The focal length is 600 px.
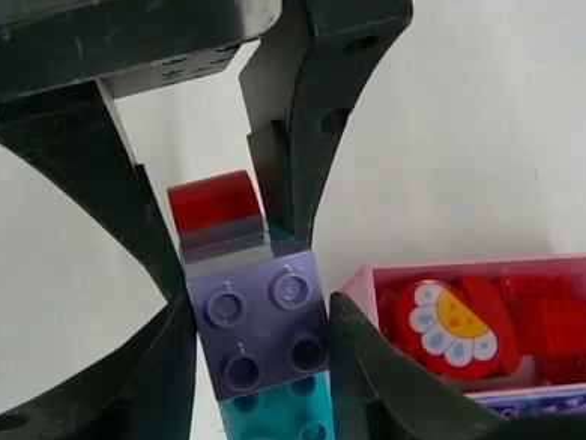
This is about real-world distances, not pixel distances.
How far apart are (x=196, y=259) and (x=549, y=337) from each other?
25.1 centimetres

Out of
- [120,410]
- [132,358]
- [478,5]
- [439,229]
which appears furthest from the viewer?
[478,5]

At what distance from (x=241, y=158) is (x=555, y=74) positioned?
0.832 ft

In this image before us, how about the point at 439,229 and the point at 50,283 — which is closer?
the point at 50,283

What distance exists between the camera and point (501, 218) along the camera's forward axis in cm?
41.6

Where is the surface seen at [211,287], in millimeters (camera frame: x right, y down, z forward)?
(-20, 16, 141)

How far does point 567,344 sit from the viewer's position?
346 mm

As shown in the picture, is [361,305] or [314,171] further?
[361,305]

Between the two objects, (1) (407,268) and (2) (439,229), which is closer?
(1) (407,268)

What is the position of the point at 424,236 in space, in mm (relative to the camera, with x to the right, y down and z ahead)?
(89, 11, 404)

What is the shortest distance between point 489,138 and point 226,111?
19.1 cm

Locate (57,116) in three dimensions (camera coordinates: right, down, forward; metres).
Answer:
(-0.044, -0.019, 0.109)

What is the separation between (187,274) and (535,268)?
267mm

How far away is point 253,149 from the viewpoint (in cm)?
19.5

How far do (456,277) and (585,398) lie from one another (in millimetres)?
105

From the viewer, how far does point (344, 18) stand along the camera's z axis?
0.370ft

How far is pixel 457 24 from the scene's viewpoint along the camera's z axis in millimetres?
461

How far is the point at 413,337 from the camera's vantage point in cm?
33.2

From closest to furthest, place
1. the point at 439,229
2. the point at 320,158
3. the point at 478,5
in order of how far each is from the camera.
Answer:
the point at 320,158
the point at 439,229
the point at 478,5

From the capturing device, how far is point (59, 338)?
35.3 centimetres

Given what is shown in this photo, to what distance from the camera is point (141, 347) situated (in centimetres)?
10.4

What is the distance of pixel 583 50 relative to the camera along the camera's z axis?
471 millimetres

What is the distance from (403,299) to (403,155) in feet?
0.409
